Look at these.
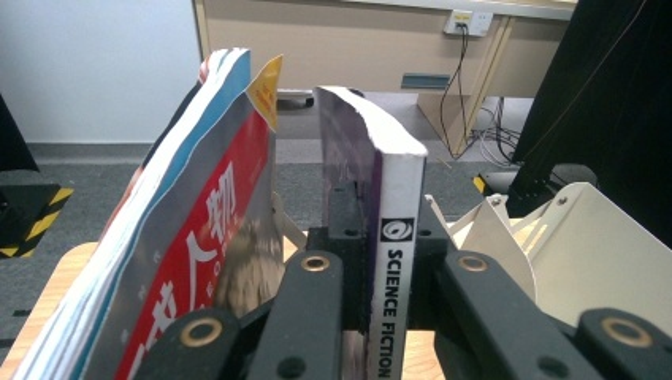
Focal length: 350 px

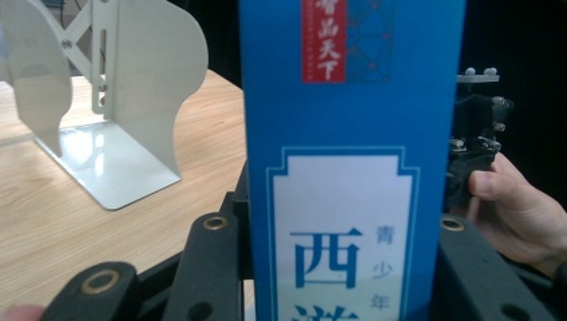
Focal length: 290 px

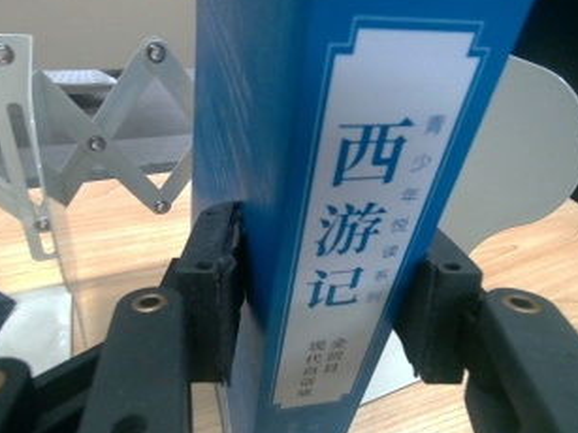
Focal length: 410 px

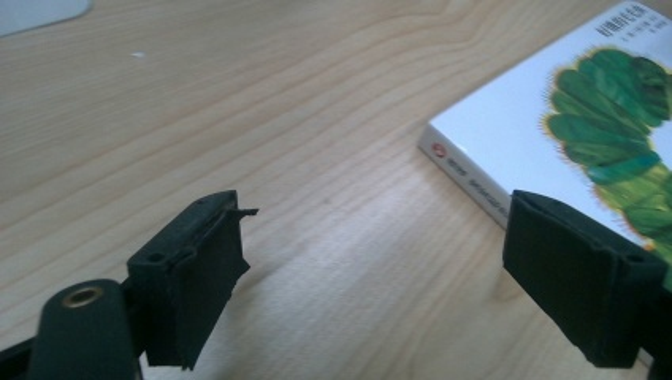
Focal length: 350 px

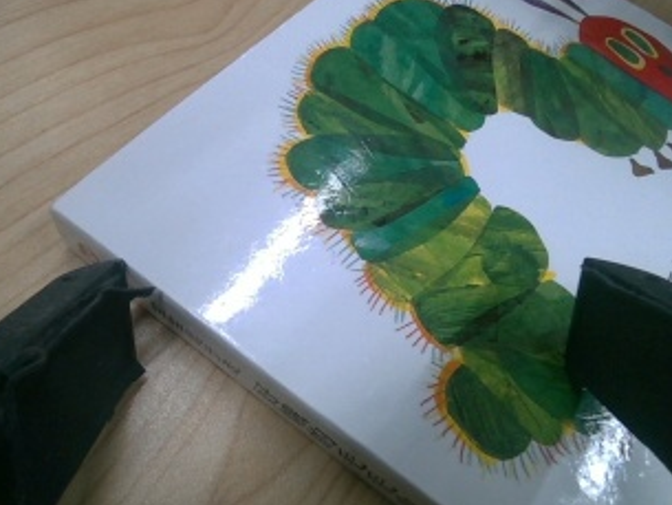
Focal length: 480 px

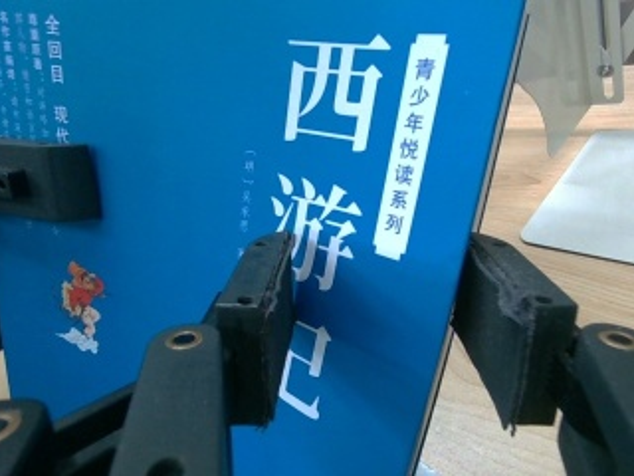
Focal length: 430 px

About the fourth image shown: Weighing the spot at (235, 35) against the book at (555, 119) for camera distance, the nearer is the book at (555, 119).
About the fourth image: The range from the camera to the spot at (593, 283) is 0.061 metres.
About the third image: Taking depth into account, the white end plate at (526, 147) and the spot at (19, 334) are 0.285 metres apart.
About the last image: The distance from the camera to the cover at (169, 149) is 0.113 metres.
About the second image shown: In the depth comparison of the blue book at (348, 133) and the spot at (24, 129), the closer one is the blue book at (348, 133).
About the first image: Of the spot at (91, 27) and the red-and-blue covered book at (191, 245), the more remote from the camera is the spot at (91, 27).
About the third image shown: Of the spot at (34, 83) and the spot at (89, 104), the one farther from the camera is the spot at (89, 104).
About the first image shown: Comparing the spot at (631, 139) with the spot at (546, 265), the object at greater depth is the spot at (631, 139).
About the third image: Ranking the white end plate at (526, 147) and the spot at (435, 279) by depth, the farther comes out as the white end plate at (526, 147).
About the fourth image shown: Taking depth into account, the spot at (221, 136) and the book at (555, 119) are 0.139 metres apart.
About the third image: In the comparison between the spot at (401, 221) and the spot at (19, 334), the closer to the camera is the spot at (401, 221).
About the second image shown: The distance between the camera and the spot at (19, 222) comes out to 0.232 metres.
